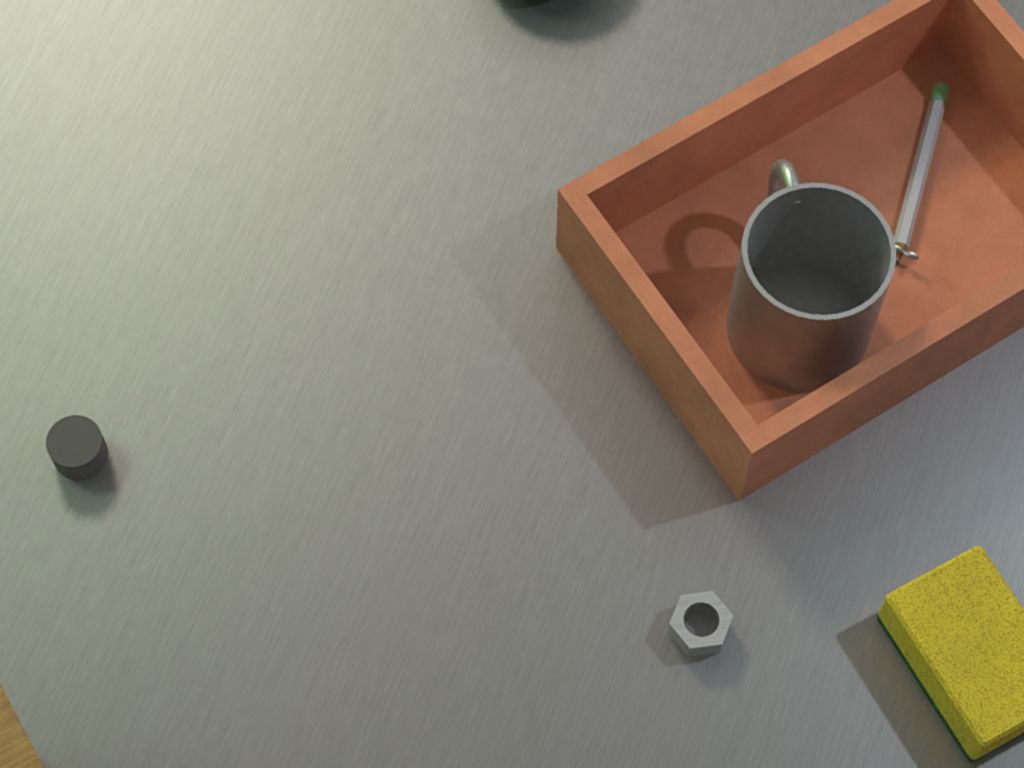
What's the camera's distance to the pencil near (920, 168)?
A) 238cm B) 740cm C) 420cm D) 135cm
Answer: D
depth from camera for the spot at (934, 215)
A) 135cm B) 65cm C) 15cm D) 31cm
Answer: A
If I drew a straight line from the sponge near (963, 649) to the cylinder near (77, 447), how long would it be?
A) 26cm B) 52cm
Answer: B
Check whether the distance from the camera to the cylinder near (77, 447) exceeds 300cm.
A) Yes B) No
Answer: B
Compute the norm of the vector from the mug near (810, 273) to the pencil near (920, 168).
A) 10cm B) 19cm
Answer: A
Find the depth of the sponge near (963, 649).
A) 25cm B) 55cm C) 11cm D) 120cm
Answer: D
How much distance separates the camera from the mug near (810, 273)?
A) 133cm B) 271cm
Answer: A
